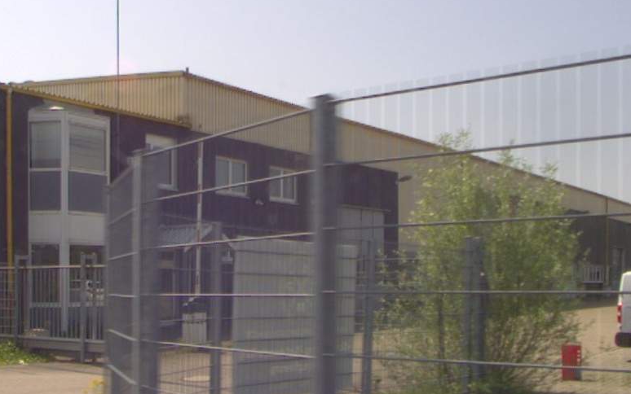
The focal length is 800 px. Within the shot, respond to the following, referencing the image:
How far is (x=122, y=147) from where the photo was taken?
24134 millimetres

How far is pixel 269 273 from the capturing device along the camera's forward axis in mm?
7619

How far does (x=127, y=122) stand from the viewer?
24.3 metres

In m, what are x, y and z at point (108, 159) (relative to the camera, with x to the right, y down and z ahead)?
(-5.92, -1.04, 22.43)

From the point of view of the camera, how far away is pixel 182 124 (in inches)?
1036

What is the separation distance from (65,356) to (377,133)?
76.0 feet

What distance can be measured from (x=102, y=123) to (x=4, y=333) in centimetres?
678

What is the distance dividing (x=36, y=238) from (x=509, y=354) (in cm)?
1395

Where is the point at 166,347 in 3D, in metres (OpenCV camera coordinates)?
(-0.69, 0.66, 3.60)

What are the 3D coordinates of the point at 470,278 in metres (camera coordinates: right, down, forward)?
(2.01, 1.06, 10.91)

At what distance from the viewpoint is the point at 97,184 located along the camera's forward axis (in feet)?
72.5

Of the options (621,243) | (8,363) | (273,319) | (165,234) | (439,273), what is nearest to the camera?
(165,234)

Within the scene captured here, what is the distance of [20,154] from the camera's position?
20.9 m

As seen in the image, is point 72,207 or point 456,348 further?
point 72,207

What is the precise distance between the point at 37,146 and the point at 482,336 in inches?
567

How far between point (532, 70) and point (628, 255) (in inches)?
3148

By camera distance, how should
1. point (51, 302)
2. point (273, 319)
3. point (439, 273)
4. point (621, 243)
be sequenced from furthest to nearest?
1. point (621, 243)
2. point (51, 302)
3. point (439, 273)
4. point (273, 319)

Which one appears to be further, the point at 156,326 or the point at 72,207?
the point at 72,207

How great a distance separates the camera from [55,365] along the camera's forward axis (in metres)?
16.1

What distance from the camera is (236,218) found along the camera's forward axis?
28682 millimetres

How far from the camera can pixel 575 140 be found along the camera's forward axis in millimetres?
2305

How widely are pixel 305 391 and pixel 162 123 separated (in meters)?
18.8
